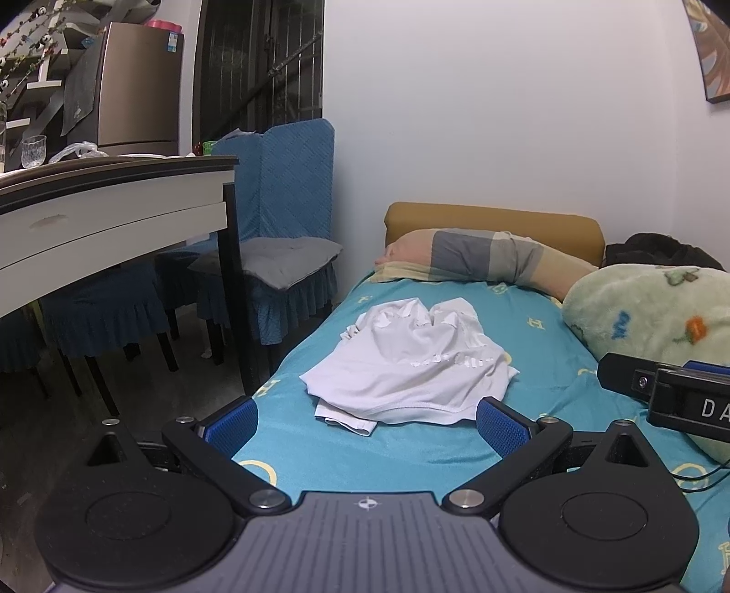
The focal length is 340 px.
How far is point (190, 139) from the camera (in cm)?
162.3
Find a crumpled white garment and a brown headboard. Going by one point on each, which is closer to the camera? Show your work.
Crumpled white garment: at (411, 365), depth: about 45.8 cm
Brown headboard: at (493, 219), depth: about 111.8 cm
Depths: 45.8 < 111.8
Closer: crumpled white garment
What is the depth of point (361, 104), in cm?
122.6
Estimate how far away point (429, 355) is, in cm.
46.5
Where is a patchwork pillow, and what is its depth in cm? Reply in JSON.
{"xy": [479, 260], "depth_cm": 87.6}
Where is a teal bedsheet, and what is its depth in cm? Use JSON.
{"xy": [525, 319], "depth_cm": 68.6}
